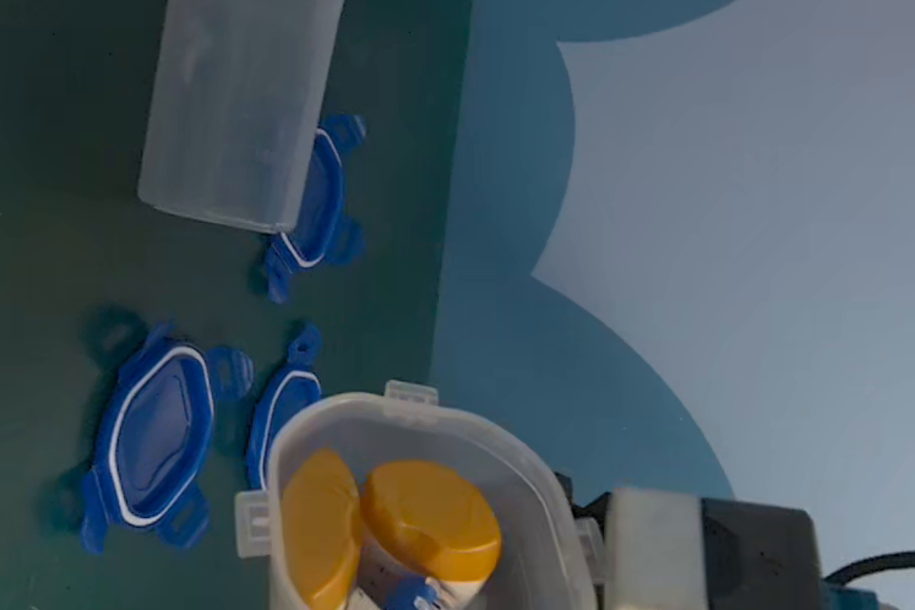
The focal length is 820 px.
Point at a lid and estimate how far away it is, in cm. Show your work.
Pixel: (431, 519)
Endpoints: (365, 488), (500, 549)
Apparent size = √((500 − 365)² + (549 − 488)²) = 148 px
True size ≈ 3.9 cm
Distance from the camera = focal length × true size / apparent size = 820 × 3.9 / 148 = 21.6 cm
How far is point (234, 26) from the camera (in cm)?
33.9
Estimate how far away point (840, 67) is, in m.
0.669
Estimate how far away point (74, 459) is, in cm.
35.6
